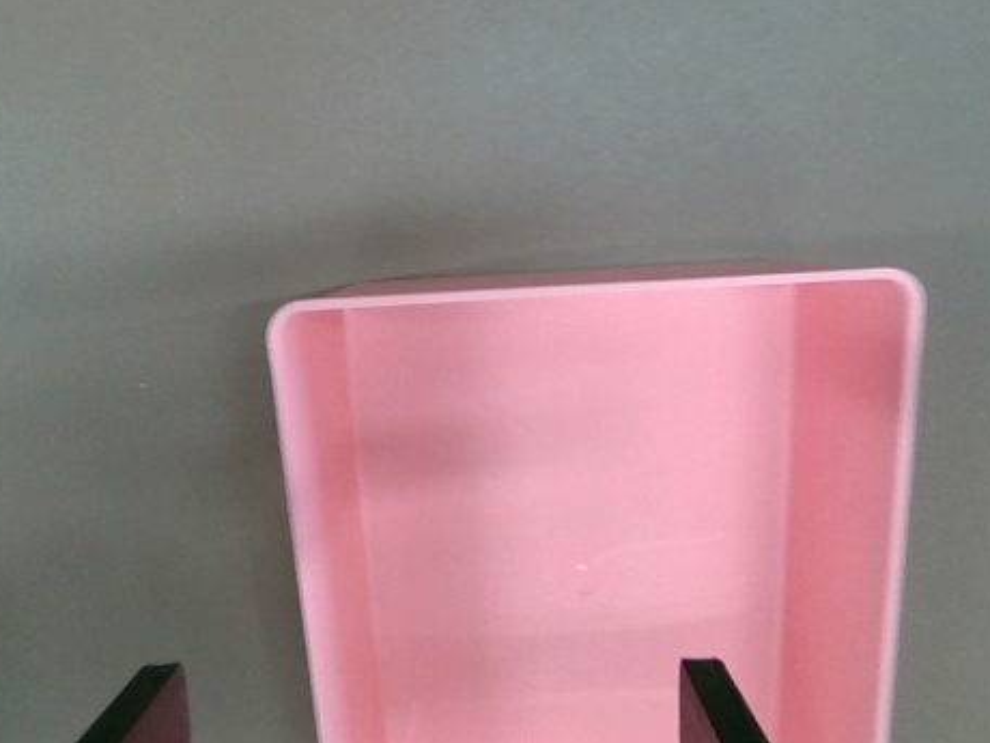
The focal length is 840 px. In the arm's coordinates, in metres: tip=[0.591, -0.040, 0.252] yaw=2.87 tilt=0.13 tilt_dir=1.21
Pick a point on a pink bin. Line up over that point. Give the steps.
Pink bin: at (580, 541)
Going straight down, the gripper lands at: (467, 370)
Error right in the picture ≈ 0.057 m
Error up in the picture ≈ -0.092 m
Picture right, in the arm's axes = (cos(yaw), sin(yaw)) = (cos(2.87), sin(2.87)) = (-0.963, 0.268)
Picture up, in the arm's axes = (-sin(yaw), cos(yaw)) = (-0.268, -0.963)
Move = error right · picture right + error up · picture up = 0.057 · (-0.963, 0.268) + (-0.092) · (-0.268, -0.963) = (-0.030, 0.104) m
Goal = tip + move = (0.591, -0.040) + (-0.030, 0.104) = (0.561, 0.064) m
Length of the move = √((-0.030)² + 0.104²) = 0.108 m
Lined up before the move (within 0.02 m)? 0.108 ≥ 0.02, so no
